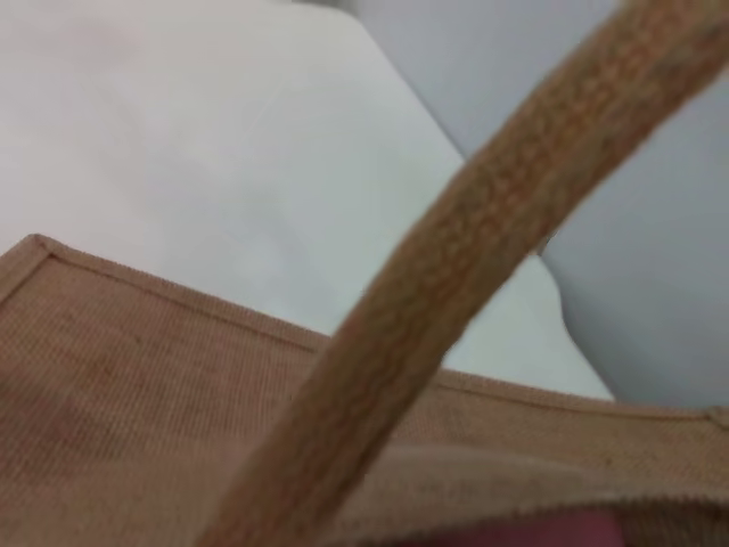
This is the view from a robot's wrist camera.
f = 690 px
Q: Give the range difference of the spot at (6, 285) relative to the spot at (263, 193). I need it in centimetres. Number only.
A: -12.3
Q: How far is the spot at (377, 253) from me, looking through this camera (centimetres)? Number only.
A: 43.3
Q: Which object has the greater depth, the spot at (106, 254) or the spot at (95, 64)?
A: spot at (95, 64)
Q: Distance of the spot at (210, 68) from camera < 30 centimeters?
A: No.
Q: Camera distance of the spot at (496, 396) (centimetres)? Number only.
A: 37.0
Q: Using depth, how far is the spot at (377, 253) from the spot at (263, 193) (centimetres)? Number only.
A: 8.2
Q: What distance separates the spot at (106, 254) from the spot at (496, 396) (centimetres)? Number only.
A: 21.6
